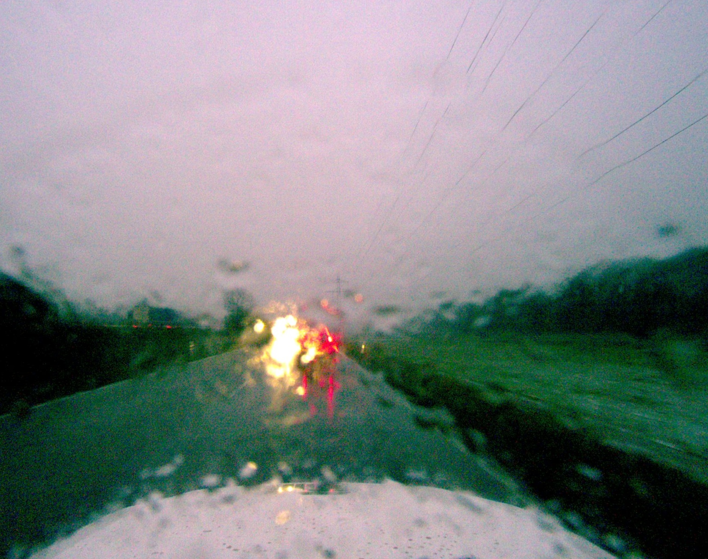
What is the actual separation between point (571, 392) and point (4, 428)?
2890 cm

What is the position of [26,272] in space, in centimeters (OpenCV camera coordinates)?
(-1185, -25, 1371)

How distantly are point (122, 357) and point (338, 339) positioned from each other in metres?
22.4

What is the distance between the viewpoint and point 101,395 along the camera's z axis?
917 cm

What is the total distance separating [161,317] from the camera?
204 feet

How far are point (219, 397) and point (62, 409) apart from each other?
316 cm

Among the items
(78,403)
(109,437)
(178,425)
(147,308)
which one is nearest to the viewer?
(109,437)

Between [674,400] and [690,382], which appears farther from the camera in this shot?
[690,382]

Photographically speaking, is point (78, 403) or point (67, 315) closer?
point (78, 403)

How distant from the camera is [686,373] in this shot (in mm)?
35269

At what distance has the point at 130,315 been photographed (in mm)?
61023

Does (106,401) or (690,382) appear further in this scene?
(690,382)

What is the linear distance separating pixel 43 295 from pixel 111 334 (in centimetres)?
2071

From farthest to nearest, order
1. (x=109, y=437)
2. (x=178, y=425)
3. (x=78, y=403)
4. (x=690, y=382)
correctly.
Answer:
(x=690, y=382) → (x=78, y=403) → (x=178, y=425) → (x=109, y=437)

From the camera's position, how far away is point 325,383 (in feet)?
55.6

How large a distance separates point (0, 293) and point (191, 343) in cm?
991

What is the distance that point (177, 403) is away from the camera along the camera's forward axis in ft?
27.8

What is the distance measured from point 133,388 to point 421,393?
7.77 metres

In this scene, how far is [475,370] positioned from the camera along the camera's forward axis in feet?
136

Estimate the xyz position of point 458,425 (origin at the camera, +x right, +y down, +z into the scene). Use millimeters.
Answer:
(1640, 2327, 6588)

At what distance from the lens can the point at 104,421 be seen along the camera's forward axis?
6.40 metres

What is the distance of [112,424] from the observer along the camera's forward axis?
6246 mm

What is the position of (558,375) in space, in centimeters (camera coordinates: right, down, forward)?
(1687, 813, 3583)
